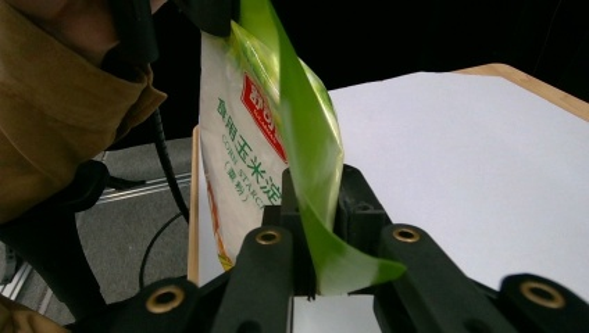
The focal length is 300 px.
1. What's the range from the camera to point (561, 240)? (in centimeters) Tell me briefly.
Roughly 26.8 centimetres.
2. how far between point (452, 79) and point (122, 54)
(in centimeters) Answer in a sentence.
It comes to 48.7 centimetres.
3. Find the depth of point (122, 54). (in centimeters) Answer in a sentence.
Its depth is about 22.7 centimetres.
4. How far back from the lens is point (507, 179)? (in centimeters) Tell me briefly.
Estimated at 32.9 centimetres.
